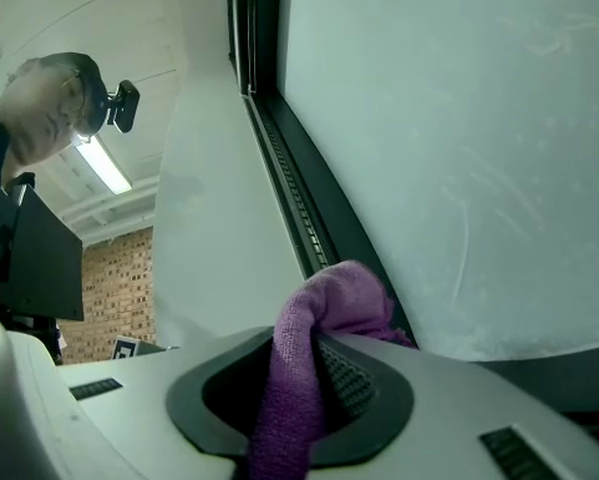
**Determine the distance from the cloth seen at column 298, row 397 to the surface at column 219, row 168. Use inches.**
20

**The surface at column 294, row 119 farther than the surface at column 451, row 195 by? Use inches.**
10

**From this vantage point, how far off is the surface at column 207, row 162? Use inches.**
18

